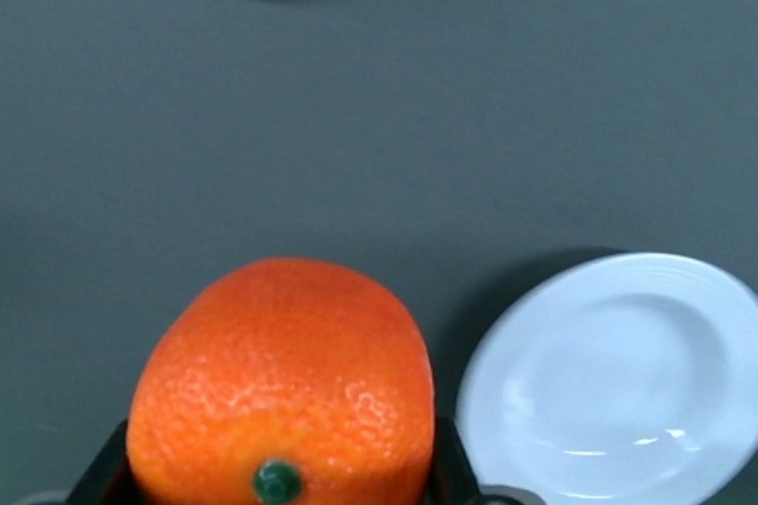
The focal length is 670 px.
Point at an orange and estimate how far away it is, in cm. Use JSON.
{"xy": [281, 419], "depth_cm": 12.0}
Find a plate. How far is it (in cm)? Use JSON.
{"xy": [622, 390], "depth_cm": 47.3}
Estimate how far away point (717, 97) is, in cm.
42.2
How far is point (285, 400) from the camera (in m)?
0.121
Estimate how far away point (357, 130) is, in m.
0.413
